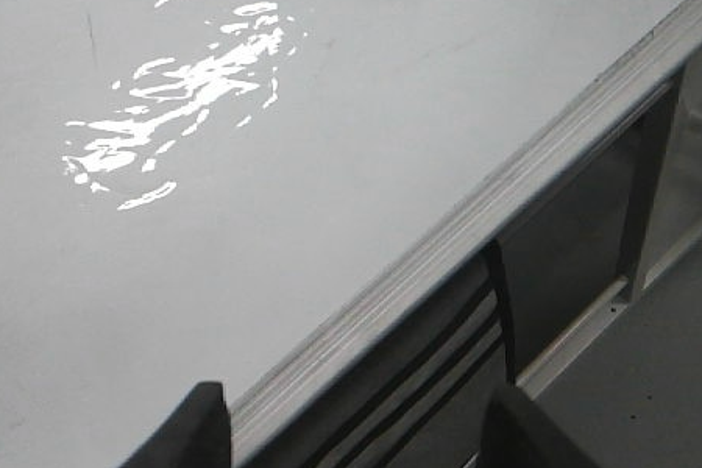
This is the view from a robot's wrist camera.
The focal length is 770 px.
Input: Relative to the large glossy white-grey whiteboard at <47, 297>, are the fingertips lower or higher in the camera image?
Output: lower
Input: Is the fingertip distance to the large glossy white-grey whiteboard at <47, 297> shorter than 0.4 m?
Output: yes
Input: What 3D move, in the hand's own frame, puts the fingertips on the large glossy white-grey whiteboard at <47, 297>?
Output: 0.093 m to the left, then 0.034 m down, then 0.120 m forward
